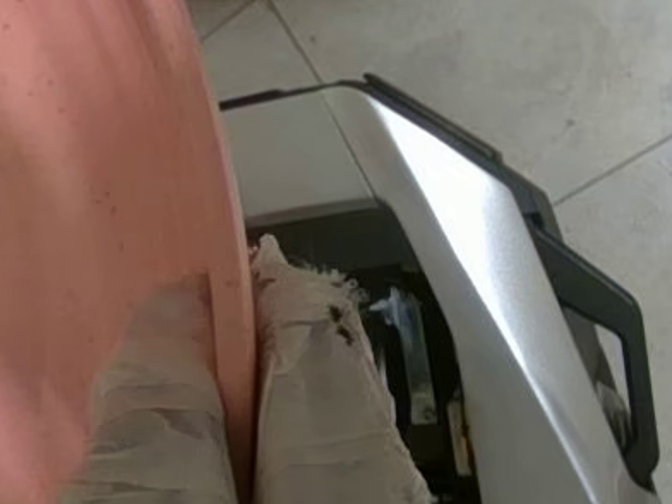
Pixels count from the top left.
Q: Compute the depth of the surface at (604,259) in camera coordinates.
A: About 1104 millimetres.
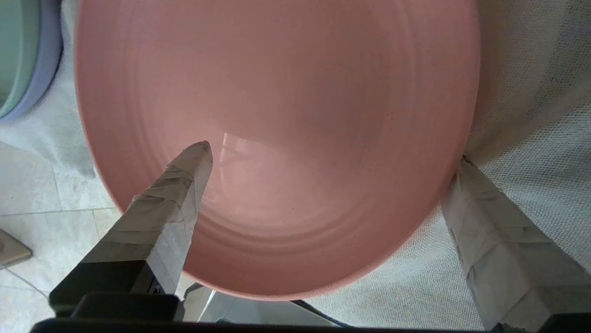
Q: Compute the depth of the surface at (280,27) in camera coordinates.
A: About 131 millimetres.
